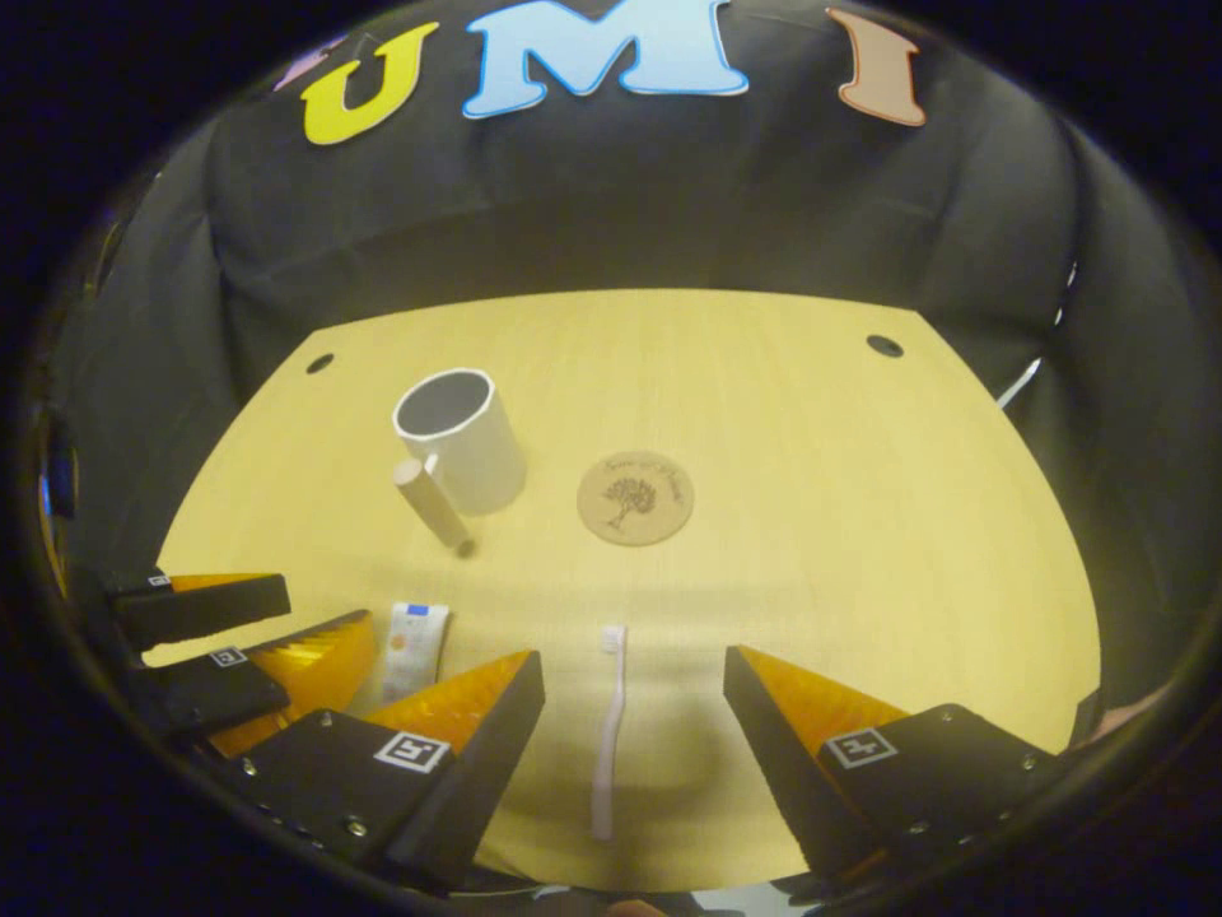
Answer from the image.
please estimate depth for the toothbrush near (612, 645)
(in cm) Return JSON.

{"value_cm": 24.7}

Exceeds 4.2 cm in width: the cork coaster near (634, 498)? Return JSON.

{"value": true}

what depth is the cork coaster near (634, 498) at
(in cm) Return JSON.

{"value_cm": 33.0}

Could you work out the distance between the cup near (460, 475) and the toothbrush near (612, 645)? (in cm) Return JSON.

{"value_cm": 17.2}

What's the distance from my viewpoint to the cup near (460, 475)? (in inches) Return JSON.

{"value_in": 11.0}

